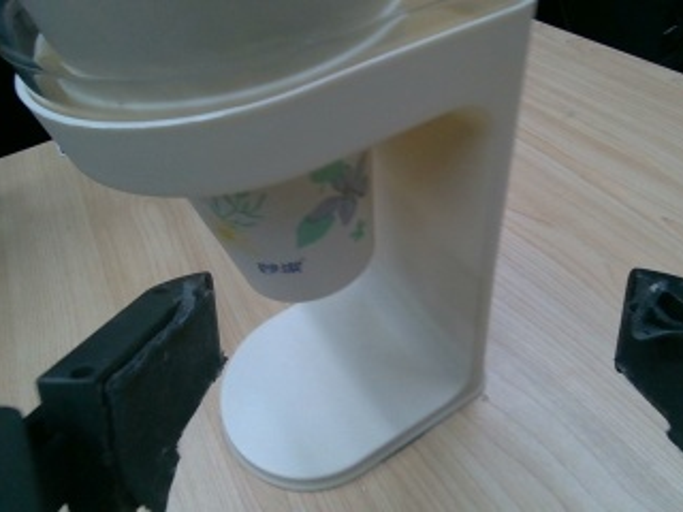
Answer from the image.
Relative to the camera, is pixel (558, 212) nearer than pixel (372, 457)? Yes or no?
No
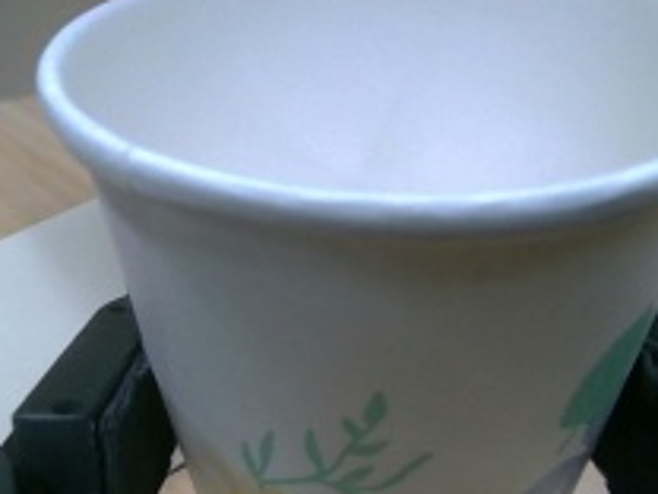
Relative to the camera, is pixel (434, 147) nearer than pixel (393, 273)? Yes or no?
No
